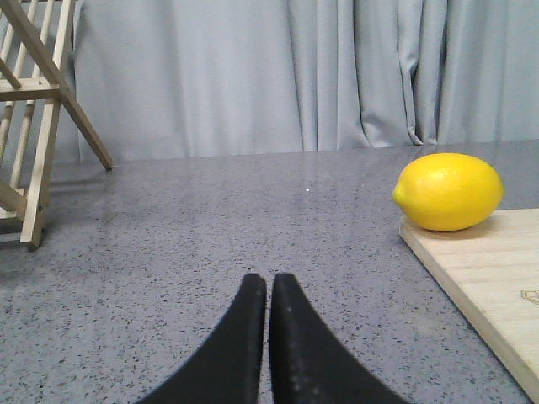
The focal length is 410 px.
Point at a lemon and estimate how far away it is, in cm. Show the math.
Location: (448, 190)
Opposite edges: (448, 153), (448, 231)
Size in the image = 231 − 153 = 78 px
Real size ≈ 6.3 cm
Distance = focal length × real size / size in the image = 410 × 6.3 / 78 = 33.1 cm
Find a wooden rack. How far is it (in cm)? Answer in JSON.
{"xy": [34, 110], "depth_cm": 47.1}
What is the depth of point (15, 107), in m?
0.47
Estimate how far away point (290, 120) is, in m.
0.70
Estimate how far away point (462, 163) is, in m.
0.33
